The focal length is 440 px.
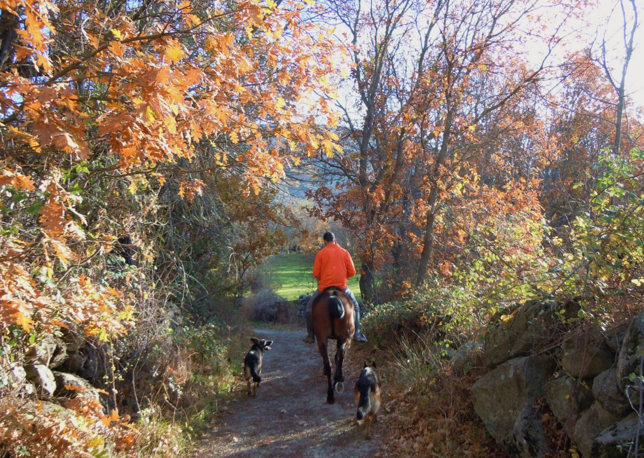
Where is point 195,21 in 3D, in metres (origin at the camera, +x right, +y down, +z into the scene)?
(-1.28, -2.10, 4.48)

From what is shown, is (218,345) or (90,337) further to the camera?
(218,345)

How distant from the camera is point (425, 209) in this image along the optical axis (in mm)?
13648

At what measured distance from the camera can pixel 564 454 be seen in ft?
14.3

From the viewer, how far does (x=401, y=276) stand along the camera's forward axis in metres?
16.0

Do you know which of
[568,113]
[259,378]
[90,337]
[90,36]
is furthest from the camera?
[568,113]

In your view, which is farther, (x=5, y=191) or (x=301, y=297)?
(x=301, y=297)

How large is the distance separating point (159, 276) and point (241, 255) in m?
7.67

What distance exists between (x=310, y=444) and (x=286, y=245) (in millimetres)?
9762

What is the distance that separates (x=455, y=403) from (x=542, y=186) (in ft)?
62.5

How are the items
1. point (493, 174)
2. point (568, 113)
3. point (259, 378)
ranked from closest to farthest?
point (259, 378) → point (493, 174) → point (568, 113)

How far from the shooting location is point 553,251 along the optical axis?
276 inches

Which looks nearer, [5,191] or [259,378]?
[5,191]

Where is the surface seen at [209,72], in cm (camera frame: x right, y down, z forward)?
(-136, -190, 537)

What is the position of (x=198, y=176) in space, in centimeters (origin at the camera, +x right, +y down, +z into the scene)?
(-306, -130, 1097)

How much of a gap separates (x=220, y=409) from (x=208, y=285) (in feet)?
17.4

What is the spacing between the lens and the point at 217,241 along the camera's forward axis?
1293cm

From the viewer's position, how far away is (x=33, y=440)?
4.36 metres

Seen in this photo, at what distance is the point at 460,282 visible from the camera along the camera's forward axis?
899 cm

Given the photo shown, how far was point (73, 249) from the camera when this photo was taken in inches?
244

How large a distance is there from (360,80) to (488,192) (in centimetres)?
645

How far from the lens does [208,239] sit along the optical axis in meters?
12.7

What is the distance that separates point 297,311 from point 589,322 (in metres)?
19.7
